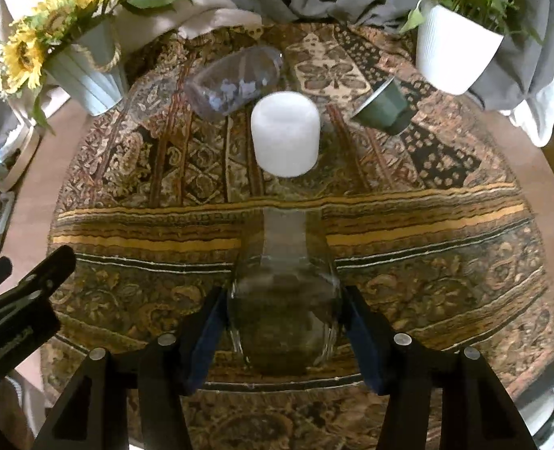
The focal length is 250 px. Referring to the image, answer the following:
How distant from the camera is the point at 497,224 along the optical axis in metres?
0.20

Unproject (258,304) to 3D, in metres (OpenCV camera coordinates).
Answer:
(-0.008, 0.035, 0.106)

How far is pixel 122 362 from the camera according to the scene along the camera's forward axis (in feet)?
0.21

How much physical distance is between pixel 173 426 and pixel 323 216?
7.81 inches

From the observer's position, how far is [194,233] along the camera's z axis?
22.1cm

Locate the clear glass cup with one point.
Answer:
(284, 293)

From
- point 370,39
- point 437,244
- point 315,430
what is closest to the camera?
point 315,430

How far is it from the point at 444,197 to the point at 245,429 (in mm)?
286

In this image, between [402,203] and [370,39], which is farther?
[370,39]

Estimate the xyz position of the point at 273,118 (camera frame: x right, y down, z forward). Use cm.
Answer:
(-0.4, -8.7, 18.9)

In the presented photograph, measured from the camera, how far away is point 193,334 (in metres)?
0.08

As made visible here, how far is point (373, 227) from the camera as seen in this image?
0.21 m

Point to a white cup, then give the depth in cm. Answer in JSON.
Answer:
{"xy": [285, 133], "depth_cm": 19.2}

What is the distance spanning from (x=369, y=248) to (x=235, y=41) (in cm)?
44.4

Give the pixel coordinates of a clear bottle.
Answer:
(235, 83)

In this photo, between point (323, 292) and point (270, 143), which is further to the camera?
point (270, 143)

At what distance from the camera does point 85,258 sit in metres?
0.22

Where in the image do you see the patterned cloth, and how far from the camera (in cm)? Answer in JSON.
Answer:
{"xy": [421, 273], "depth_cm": 18.9}

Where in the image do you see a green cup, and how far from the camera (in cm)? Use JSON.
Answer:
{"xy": [381, 109], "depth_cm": 23.6}

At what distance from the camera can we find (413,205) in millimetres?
218

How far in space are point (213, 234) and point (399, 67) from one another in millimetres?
391

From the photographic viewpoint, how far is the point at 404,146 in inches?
9.80
